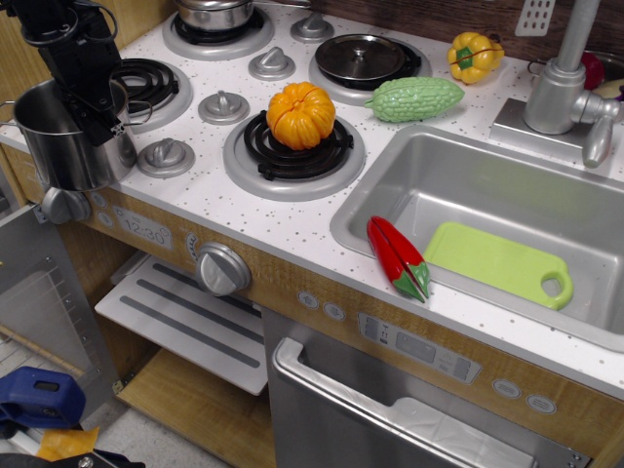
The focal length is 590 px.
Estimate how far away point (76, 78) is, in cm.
44.1
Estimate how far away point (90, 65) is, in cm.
44.2
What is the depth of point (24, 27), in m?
0.40
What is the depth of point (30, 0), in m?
0.39
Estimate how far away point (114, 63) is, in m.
0.46
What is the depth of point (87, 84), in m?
0.45
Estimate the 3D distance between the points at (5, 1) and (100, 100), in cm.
8.6
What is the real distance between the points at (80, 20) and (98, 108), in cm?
6.2
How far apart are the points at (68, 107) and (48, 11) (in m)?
0.10
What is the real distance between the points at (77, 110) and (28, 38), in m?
0.06
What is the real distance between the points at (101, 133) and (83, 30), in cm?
9.3
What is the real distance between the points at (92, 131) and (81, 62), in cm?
5.7
